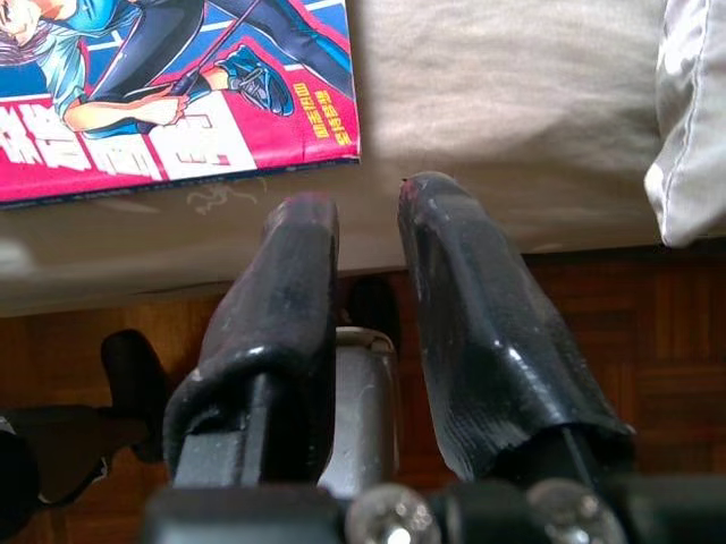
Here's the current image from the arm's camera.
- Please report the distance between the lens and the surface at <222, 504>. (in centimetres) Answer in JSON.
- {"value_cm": 5.0}
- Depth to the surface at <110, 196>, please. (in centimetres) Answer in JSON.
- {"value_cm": 24.2}
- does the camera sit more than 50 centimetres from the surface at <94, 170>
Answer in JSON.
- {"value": false}
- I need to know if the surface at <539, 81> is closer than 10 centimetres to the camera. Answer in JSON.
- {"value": false}
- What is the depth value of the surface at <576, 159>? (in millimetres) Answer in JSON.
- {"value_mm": 223}
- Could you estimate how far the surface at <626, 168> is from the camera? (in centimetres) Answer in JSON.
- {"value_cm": 22.4}
